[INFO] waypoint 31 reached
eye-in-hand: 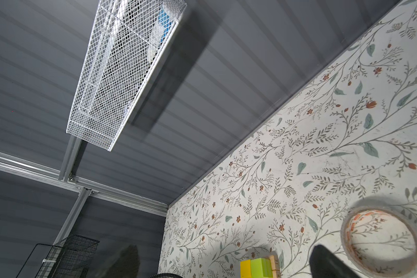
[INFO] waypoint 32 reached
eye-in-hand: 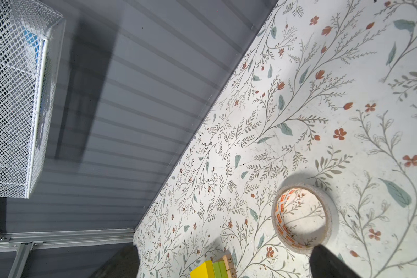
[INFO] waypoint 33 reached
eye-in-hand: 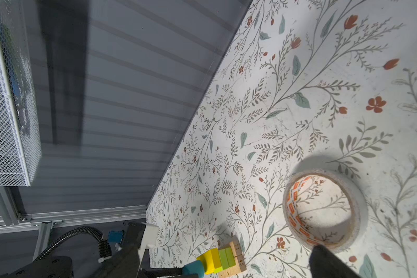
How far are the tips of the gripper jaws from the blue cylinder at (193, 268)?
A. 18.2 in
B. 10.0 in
B
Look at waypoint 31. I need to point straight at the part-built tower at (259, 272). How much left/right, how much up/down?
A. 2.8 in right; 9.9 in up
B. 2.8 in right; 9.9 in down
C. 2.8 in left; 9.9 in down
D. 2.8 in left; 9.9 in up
B
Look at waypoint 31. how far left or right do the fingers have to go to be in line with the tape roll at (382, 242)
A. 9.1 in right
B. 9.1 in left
A
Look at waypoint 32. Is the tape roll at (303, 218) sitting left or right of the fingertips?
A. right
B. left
A
